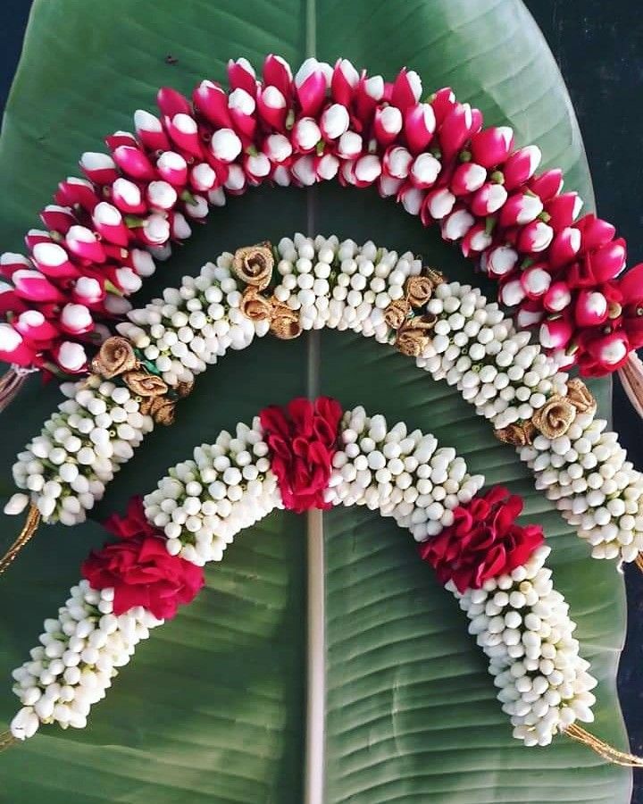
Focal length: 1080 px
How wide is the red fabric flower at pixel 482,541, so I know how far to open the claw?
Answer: That'd be about 51 mm.
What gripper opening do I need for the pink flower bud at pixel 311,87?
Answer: 15 mm, roughly.
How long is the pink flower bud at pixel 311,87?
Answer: It's about 27 mm long.
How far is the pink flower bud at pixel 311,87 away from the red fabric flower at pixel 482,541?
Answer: Somewhere around 231 mm.
